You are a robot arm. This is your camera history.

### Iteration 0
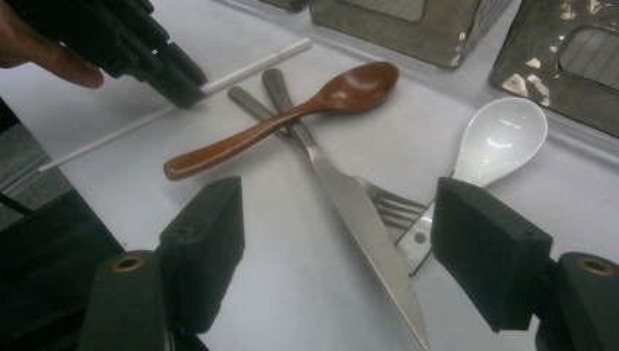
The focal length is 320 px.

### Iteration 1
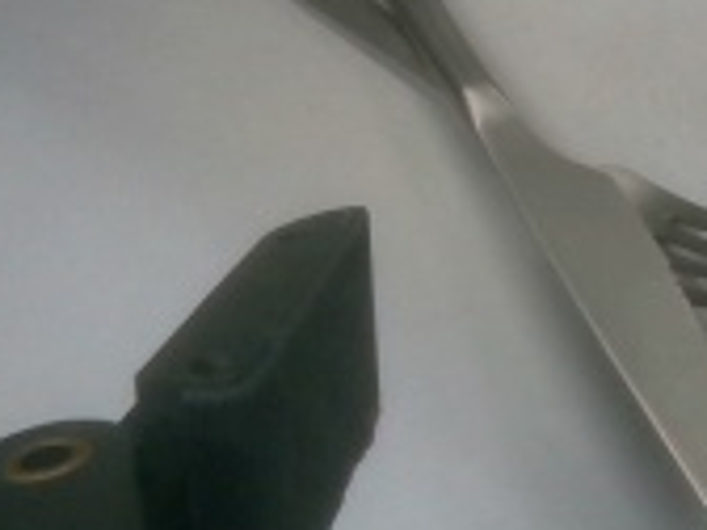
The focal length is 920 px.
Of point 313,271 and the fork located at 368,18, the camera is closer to point 313,271.
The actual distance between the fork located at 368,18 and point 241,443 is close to 18.1 cm.
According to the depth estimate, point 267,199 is 22.1 cm from the camera.
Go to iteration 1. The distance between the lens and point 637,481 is 16.4 cm.
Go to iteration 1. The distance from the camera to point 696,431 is 14.3 cm.
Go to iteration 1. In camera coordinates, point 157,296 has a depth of 21.7 cm.
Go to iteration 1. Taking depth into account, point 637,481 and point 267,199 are 10.7 cm apart.
